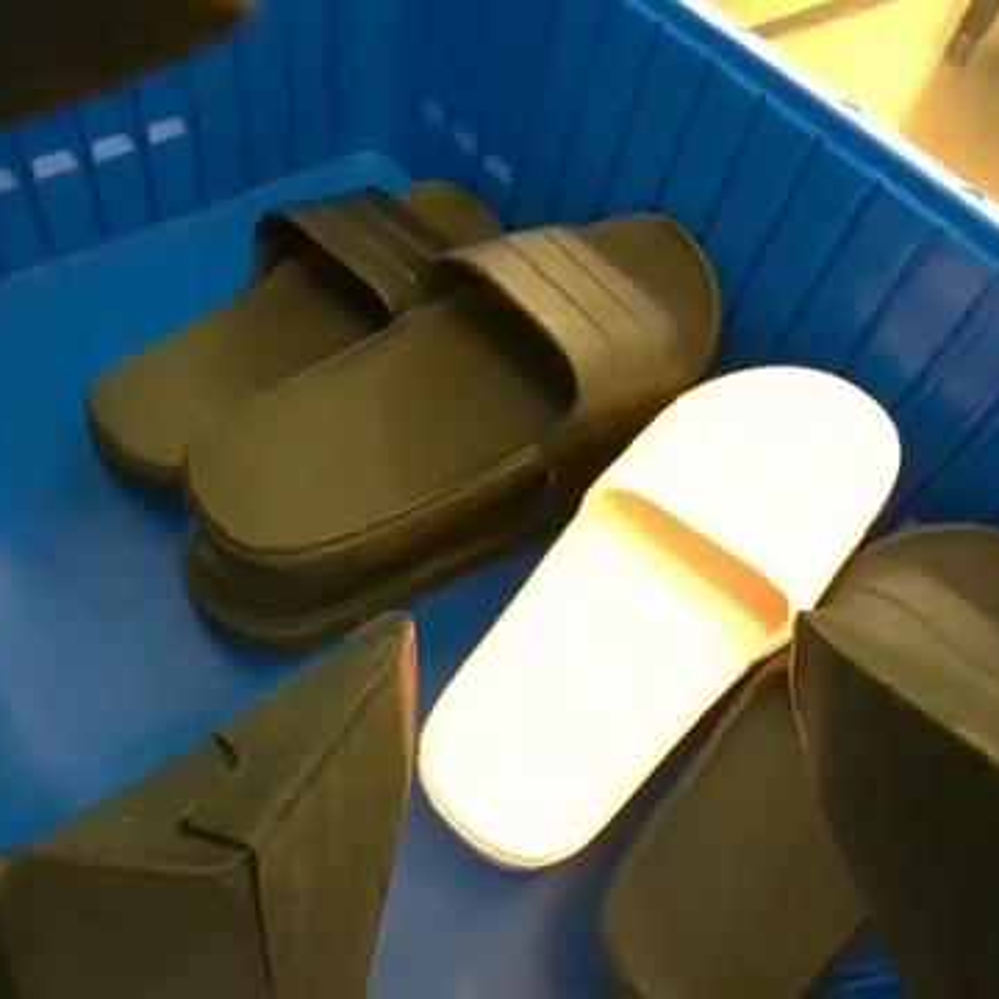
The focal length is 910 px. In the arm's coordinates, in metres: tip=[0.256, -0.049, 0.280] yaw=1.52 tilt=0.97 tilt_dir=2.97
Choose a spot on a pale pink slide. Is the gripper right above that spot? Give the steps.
Pale pink slide: at (670, 600)
Going straight down, the gripper lands at: (443, 970)
Gap right in the picture ≈ 0.075 m
Gap up in the picture ≈ 0.121 m
Picture right, in the arm's axes = (cos(yaw), sin(yaw)) = (cos(1.52), sin(1.52)) = (0.051, 0.999)
Picture up, in the arm's axes = (-sin(yaw), cos(yaw)) = (-0.999, 0.051)
Move = gap right * picture right + gap up * picture up = 0.075 * (0.051, 0.999) + 0.121 * (-0.999, 0.051) = (-0.117, 0.081) m
Goal = tip + move = (0.256, -0.049) + (-0.117, 0.081) = (0.139, 0.032) m
Distance to move = sqrt((-0.117)^2 + 0.081^2) = 0.142 m
Lined up (within 0.02 m)? 0.142 >= 0.02, so no
